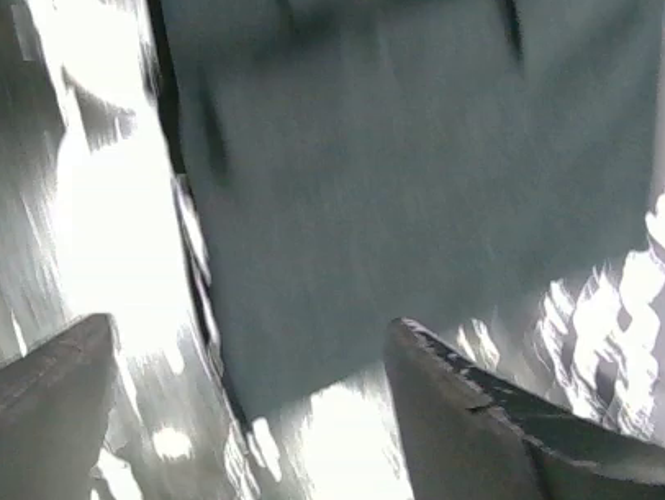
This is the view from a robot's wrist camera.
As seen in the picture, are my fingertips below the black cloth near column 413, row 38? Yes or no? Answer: yes
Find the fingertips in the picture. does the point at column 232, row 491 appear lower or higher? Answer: lower
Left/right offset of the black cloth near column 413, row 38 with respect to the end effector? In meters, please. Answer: right 0.063 meters
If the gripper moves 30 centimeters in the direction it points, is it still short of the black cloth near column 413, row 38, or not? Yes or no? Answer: no
